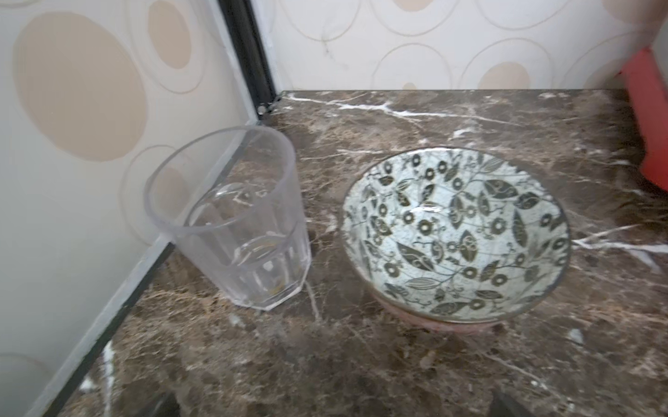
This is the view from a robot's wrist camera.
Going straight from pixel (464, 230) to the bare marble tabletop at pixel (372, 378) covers 110 millimetres.
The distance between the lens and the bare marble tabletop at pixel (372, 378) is 171 millimetres.
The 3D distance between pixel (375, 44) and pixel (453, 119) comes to 150 millimetres.
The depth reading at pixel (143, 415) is 78 millimetres.
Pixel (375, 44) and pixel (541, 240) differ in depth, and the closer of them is pixel (541, 240).
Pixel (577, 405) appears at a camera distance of 149 millimetres.
